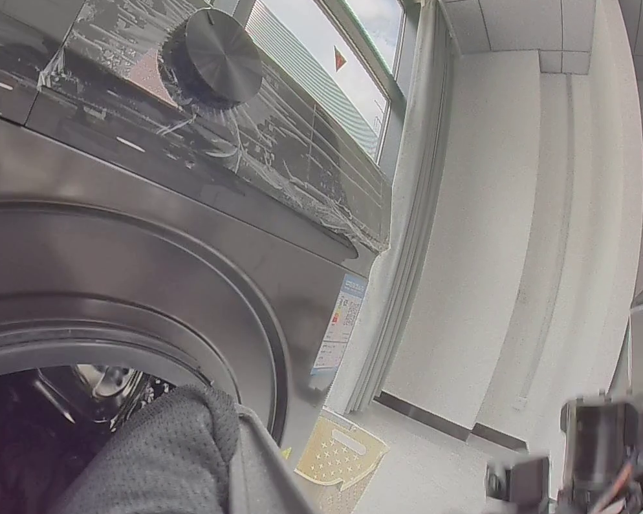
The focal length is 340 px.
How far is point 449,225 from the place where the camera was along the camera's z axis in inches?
97.82

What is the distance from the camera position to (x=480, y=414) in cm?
232.7

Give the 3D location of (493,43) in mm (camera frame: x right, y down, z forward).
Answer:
(1540, -1673, 2466)

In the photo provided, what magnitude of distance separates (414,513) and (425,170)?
1877 millimetres

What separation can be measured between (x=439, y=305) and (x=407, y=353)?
40.3 centimetres

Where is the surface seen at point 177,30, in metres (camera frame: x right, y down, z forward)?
(-0.070, -0.124, 0.146)

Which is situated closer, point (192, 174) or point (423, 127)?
point (192, 174)

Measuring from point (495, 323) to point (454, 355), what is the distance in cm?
34.1

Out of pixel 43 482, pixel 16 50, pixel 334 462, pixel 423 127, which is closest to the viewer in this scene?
pixel 16 50

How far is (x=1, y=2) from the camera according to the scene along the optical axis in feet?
0.227

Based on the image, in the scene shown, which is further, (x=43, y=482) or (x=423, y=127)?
(x=423, y=127)

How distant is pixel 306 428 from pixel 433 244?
2.299 metres

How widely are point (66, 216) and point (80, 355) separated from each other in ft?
0.256

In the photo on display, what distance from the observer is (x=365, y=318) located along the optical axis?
197.8cm

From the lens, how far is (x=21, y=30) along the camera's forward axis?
0.080 meters

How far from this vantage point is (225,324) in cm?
23.7

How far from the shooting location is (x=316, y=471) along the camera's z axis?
3.030ft

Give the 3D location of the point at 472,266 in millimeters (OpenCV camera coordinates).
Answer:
(1051, 75, 2364)

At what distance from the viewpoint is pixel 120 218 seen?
15.0 cm

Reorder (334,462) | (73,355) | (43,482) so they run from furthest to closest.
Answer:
(334,462) → (43,482) → (73,355)

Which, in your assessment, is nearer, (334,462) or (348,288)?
(348,288)

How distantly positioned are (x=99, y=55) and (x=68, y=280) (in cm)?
11.5

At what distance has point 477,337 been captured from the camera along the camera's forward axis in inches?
89.42
